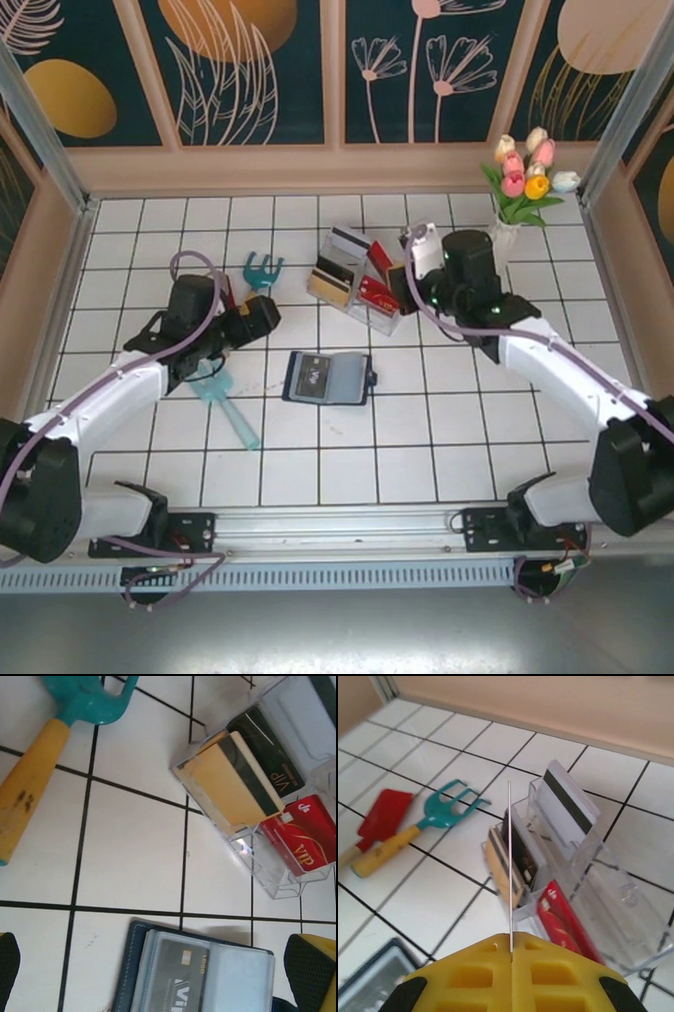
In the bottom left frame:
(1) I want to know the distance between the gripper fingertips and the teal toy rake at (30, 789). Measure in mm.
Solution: Around 122 mm
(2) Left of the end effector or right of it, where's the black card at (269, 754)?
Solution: Right
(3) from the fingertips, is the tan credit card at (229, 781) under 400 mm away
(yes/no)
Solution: Yes
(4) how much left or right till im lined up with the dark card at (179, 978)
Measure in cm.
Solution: 2.4 cm to the right
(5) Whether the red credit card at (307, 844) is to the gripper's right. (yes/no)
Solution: Yes
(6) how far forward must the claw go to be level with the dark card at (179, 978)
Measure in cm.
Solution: Around 8.2 cm
